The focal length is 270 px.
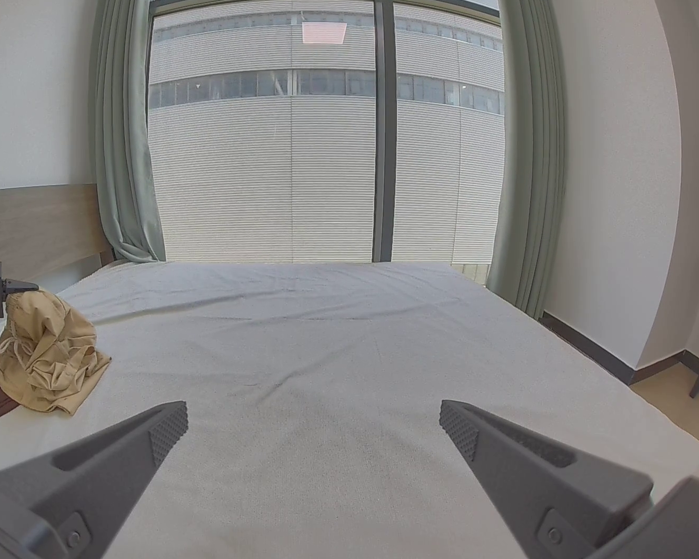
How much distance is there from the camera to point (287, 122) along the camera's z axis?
134.4 centimetres

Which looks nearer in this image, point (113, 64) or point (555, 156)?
point (113, 64)

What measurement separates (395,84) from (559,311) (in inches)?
67.60

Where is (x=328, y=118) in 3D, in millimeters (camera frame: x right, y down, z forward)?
(-99, -903, 1378)

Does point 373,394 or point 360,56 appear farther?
point 360,56

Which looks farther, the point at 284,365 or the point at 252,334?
the point at 252,334

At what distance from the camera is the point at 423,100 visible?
1350 millimetres

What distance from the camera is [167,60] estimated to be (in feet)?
3.56

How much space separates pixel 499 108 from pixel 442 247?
94.9 cm

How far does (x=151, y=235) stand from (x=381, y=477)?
5.242 feet

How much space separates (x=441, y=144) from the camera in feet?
4.70

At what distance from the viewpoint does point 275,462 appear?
355mm

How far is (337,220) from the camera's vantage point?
1.56m

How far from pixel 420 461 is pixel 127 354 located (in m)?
0.69

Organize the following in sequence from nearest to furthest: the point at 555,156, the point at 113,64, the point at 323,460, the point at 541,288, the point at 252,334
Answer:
the point at 323,460 → the point at 252,334 → the point at 113,64 → the point at 555,156 → the point at 541,288

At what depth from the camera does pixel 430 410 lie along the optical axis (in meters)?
0.47

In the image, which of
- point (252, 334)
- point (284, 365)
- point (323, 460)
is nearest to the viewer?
point (323, 460)

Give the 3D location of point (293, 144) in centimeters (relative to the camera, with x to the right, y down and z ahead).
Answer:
(-30.0, -75.0, 138.9)

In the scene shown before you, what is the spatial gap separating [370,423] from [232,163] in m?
1.45

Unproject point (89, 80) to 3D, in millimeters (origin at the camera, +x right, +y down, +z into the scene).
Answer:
(-1432, -1130, 868)

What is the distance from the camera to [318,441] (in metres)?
0.40

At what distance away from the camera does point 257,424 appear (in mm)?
422

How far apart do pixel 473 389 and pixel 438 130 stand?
4.616 feet
